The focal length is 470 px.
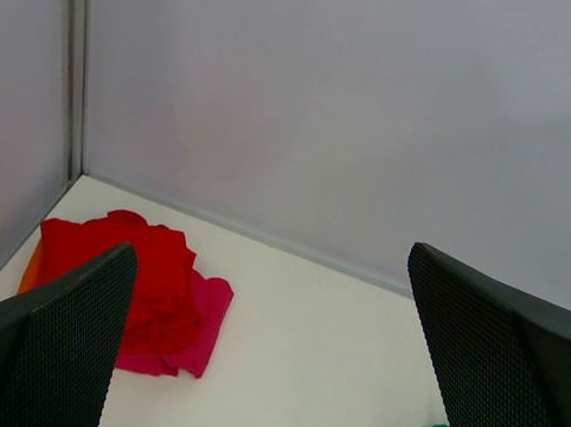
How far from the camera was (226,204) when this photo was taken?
2.806ft

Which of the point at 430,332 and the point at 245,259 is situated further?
the point at 245,259

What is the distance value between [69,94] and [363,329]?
628 mm

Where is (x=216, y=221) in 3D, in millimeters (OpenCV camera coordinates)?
(-129, 15, 868)

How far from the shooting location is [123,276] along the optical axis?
0.463 ft

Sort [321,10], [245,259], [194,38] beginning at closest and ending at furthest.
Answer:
[321,10]
[194,38]
[245,259]

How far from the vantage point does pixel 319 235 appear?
2.837 ft

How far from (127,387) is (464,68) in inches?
24.36

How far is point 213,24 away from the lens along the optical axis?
2.083 feet

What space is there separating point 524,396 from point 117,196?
0.84m

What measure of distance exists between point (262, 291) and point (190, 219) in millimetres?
193

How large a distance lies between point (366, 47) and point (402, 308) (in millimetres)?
485

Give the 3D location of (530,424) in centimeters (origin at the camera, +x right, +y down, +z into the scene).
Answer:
(4.5, 3.8, 8.5)

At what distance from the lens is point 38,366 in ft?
0.30

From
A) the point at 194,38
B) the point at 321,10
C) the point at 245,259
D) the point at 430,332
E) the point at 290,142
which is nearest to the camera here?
the point at 430,332

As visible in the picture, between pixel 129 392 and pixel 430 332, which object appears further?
pixel 129 392

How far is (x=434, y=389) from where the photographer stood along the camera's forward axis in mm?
772

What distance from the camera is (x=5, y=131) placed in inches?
24.10

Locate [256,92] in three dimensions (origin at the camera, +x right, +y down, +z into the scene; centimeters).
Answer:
(-4.3, -18.1, 69.2)

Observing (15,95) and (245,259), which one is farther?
(245,259)

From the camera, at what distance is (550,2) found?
53.8 cm

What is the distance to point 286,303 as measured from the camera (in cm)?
79.7

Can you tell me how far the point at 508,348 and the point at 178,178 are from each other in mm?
788
